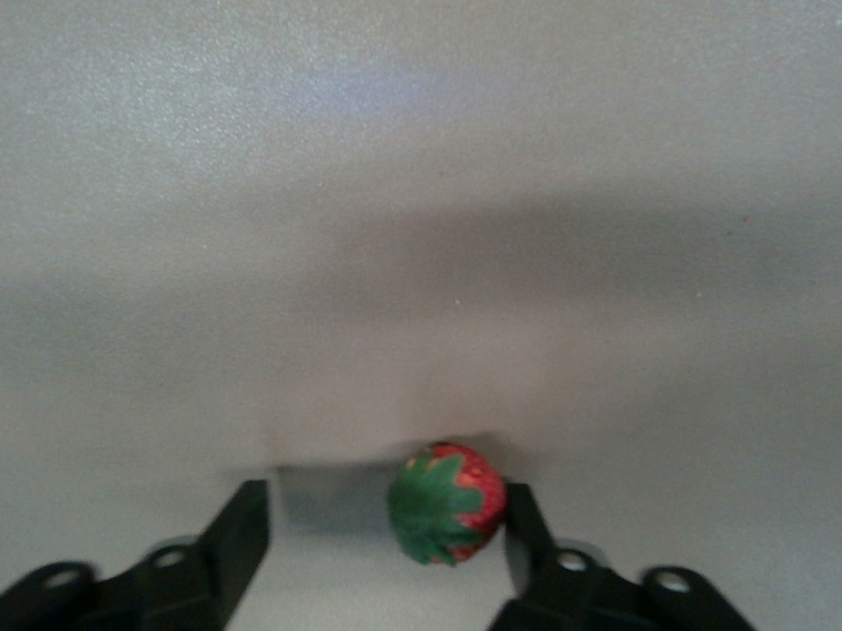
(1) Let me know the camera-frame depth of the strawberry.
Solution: 13.2 centimetres.
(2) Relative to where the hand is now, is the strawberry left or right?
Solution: Right.
